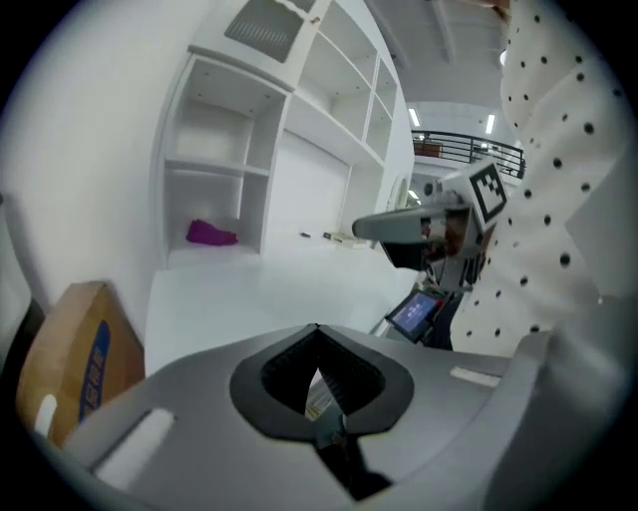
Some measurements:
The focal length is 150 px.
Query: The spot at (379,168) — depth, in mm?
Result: 811 mm
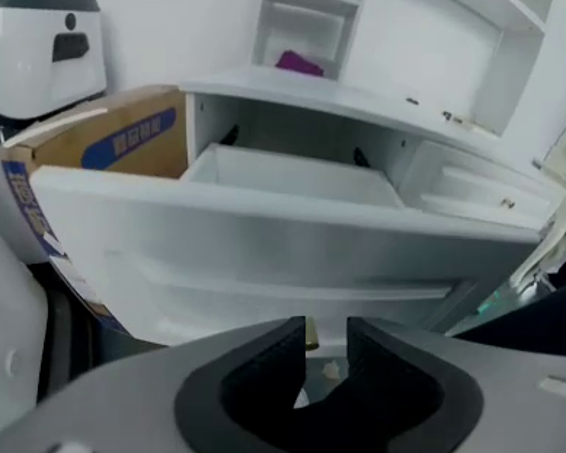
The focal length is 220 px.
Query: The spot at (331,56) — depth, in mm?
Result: 661 mm
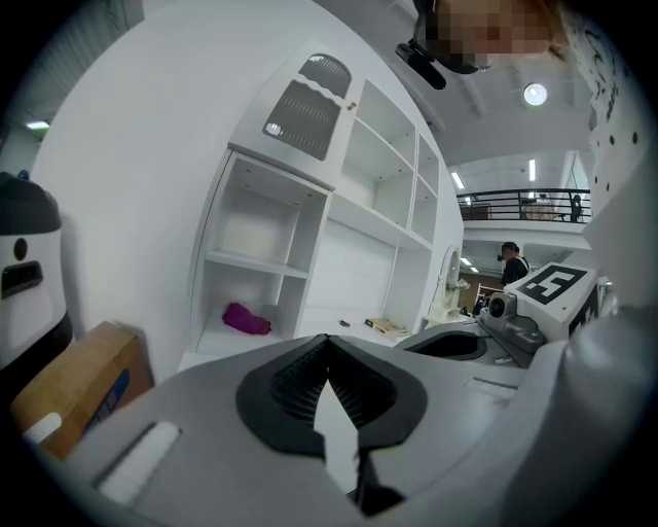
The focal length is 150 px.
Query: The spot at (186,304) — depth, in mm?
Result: 265 mm
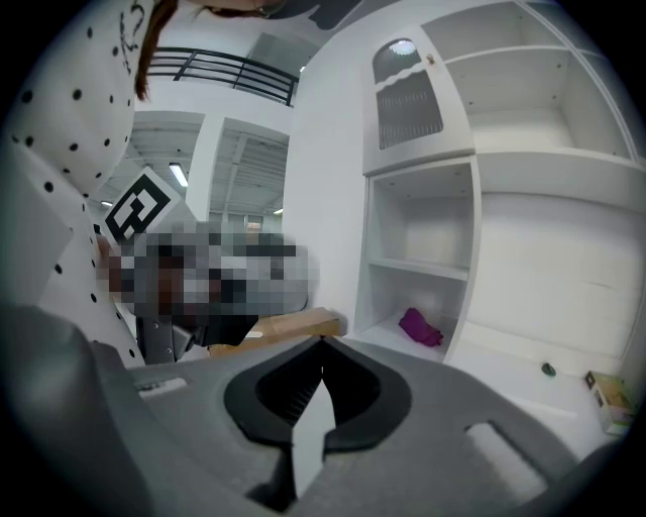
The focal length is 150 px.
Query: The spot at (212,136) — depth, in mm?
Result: 1044 mm
